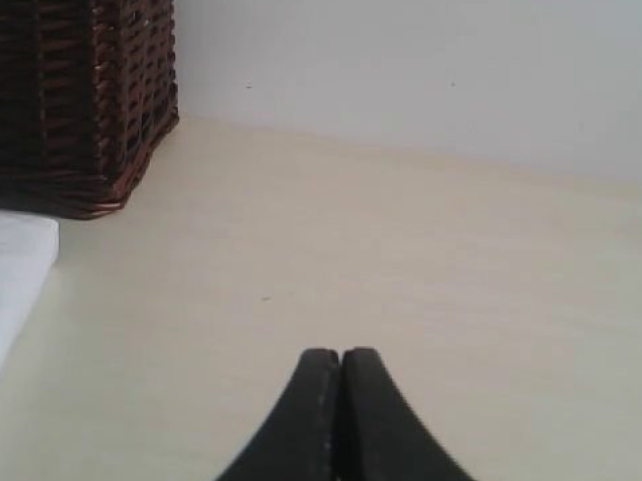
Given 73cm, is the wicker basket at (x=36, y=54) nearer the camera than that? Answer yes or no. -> Yes
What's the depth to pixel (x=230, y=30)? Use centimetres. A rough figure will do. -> Approximately 64cm
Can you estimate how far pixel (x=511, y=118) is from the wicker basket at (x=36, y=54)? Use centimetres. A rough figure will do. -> Approximately 44cm
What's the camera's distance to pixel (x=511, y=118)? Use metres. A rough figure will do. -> Approximately 0.66m
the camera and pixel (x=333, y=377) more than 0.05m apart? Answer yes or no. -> Yes
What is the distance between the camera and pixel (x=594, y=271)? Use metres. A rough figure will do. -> Approximately 0.52m
